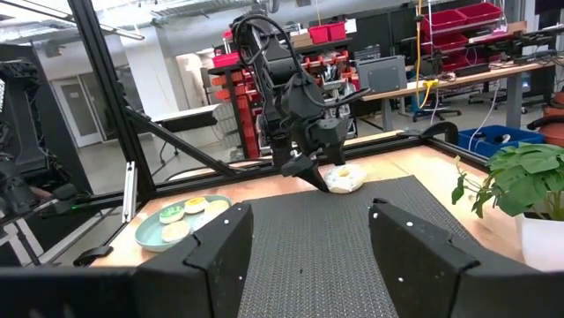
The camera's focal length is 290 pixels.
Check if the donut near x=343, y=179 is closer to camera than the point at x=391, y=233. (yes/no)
No

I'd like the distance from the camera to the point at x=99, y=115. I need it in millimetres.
3966 mm

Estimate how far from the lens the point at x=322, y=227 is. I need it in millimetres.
454 mm

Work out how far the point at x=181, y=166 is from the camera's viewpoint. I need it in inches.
142.0 in

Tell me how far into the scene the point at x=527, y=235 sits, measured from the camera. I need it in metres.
0.278 m

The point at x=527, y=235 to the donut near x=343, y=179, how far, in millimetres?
319 mm

